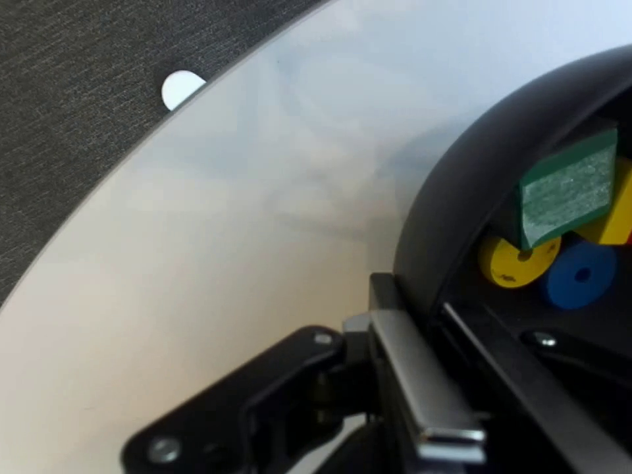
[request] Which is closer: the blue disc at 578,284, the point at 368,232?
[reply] Between the blue disc at 578,284 and the point at 368,232, the one more in the foreground is the blue disc at 578,284.
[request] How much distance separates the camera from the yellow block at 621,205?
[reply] Measured from the camera, the yellow block at 621,205 is 16.8 centimetres away.
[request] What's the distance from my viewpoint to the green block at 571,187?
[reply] In camera coordinates, the green block at 571,187 has a depth of 15.5 centimetres.
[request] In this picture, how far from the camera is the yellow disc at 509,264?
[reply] The distance between the lens and the yellow disc at 509,264 is 18.3 centimetres.
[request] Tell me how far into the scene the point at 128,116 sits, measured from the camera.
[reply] The point at 128,116 appears at a camera distance of 84.7 centimetres.
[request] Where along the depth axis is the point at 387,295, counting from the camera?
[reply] The camera sees the point at 387,295 at a depth of 14.6 centimetres.
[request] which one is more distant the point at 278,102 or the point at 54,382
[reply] Between the point at 278,102 and the point at 54,382, the object deeper in the scene is the point at 54,382.
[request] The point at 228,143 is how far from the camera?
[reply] As far as I can tell, the point at 228,143 is 19.3 centimetres from the camera.
